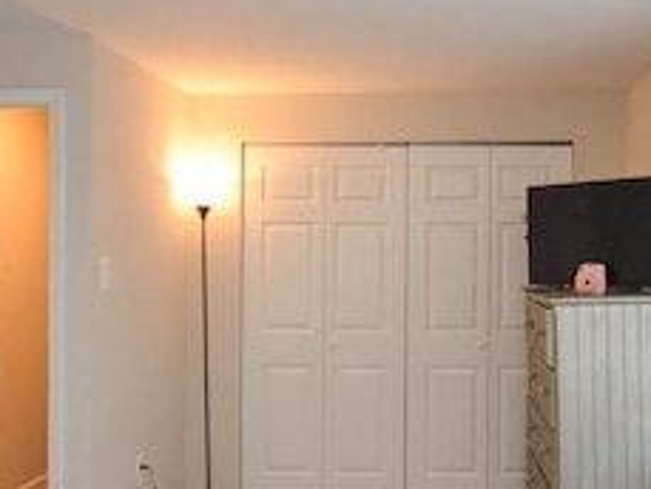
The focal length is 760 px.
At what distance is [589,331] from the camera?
2.98m

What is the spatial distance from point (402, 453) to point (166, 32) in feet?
8.82

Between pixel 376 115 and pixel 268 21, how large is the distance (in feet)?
4.93

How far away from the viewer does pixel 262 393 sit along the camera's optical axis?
4.59 meters

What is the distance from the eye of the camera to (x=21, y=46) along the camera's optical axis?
341cm

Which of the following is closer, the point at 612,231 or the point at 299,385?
the point at 612,231

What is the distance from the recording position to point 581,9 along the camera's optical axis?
277 centimetres

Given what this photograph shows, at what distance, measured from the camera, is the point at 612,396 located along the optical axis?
296 cm

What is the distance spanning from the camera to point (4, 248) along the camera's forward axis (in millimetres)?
4797

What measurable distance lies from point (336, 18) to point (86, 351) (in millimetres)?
1760

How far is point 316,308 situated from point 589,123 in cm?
194

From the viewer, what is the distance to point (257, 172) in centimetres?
457

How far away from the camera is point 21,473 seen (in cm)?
496

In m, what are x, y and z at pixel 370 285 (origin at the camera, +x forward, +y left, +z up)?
(4.48, -0.30, -0.24)

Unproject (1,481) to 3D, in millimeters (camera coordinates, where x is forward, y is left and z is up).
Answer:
(4750, 1875, -1396)

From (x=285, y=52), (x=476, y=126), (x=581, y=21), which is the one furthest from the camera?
(x=476, y=126)

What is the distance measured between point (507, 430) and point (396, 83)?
6.89ft

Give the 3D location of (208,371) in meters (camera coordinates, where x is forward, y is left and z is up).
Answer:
(4.63, 0.66, -0.75)

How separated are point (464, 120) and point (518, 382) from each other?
1564mm

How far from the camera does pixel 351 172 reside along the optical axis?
448 cm

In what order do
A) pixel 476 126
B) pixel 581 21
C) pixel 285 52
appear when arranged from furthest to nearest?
pixel 476 126 > pixel 285 52 > pixel 581 21

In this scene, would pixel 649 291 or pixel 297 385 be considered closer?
pixel 649 291
